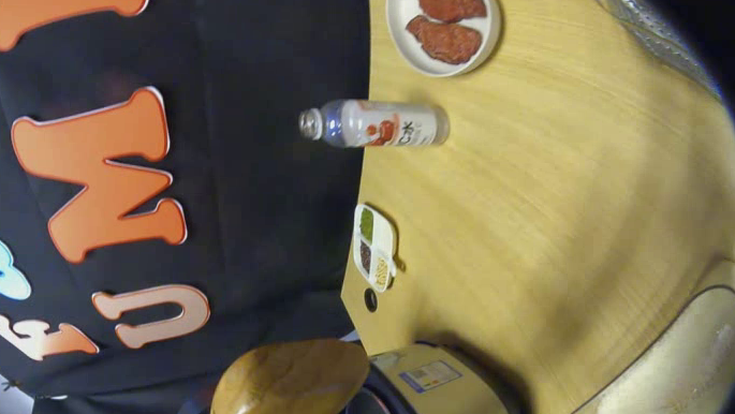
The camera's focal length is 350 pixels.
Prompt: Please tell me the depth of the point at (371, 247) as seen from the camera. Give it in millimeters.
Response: 701 millimeters.

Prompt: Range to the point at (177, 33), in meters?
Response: 0.45 meters.

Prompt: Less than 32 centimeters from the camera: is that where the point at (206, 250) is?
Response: No.

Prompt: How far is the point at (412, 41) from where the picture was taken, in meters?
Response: 0.43 meters.

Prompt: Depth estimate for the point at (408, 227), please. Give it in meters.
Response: 0.60 meters.

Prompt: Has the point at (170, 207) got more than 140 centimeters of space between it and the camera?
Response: No.

